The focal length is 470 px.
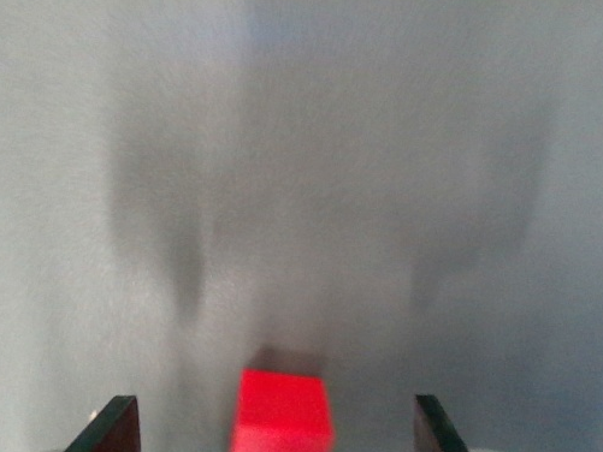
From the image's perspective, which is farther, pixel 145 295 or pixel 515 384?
pixel 515 384

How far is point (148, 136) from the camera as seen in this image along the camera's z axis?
0.532ft

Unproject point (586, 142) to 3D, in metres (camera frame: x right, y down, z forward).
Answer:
(0.108, -0.032, 0.179)

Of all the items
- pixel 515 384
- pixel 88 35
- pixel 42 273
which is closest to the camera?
pixel 88 35

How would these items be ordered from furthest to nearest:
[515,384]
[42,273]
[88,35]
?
[515,384] → [42,273] → [88,35]

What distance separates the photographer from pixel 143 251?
17.3cm

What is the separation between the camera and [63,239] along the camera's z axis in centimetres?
16.9

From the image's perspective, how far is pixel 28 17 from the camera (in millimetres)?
148

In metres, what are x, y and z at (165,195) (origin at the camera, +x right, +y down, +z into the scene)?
(-0.049, -0.011, 0.168)

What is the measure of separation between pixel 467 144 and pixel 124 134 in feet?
0.40

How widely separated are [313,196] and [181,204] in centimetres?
4.9

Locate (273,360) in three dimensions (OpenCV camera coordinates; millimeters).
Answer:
(-12, 56, 191)

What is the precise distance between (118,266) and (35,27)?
8.4 cm

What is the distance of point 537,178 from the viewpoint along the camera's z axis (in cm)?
18.1

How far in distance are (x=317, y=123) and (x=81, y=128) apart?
0.08 metres

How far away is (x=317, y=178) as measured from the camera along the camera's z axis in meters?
0.17

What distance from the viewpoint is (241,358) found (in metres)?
0.19

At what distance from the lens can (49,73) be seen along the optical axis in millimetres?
153

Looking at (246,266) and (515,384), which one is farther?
(515,384)

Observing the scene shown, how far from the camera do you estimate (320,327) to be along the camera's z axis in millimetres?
189

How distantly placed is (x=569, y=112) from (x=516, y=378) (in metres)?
0.12

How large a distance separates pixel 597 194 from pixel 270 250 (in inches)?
5.17
